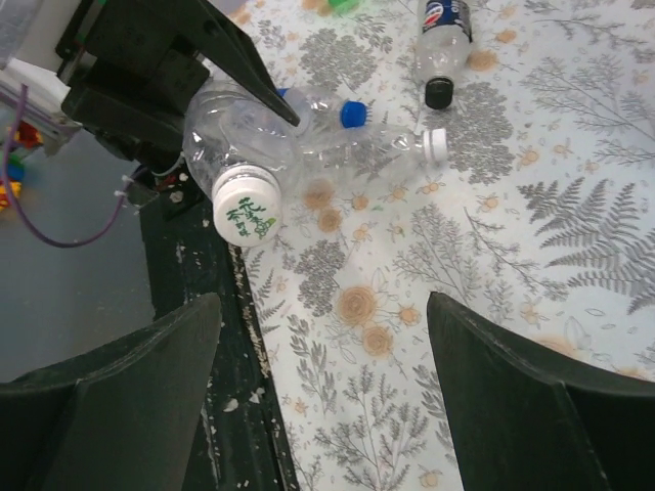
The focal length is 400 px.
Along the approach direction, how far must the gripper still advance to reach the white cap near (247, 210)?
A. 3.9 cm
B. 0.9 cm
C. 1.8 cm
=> A. 3.9 cm
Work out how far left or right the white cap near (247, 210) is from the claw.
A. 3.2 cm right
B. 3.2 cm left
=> B. 3.2 cm left
